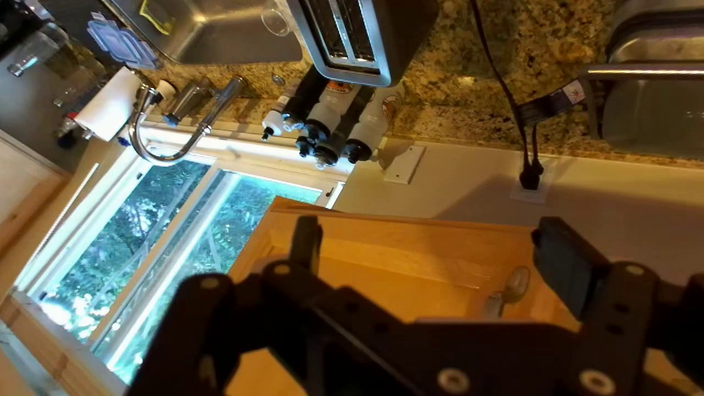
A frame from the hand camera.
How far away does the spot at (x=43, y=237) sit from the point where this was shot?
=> 162.0 centimeters, roughly.
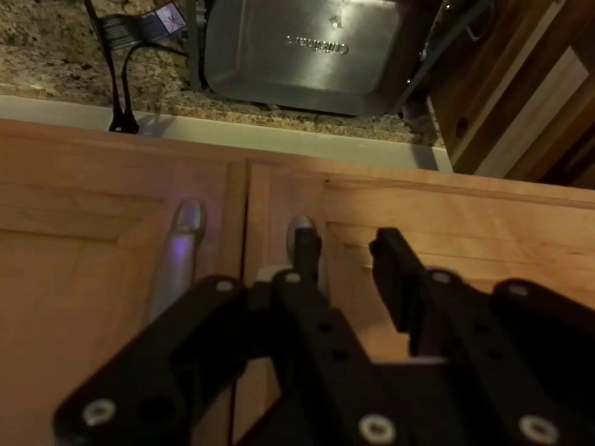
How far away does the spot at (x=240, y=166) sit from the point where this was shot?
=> 24.0 centimeters, roughly.
